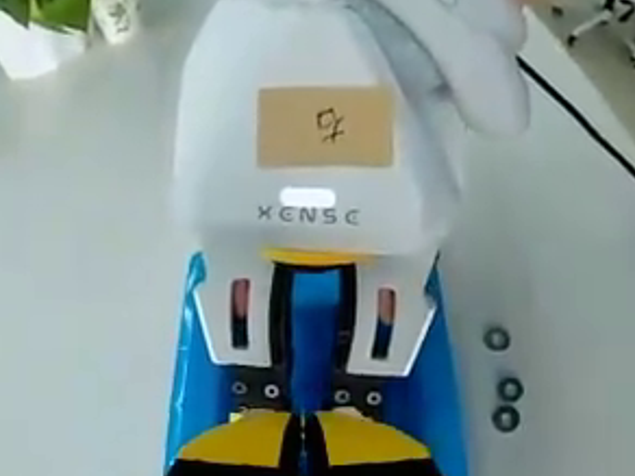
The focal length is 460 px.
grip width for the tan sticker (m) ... 0.014
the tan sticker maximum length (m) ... 0.024
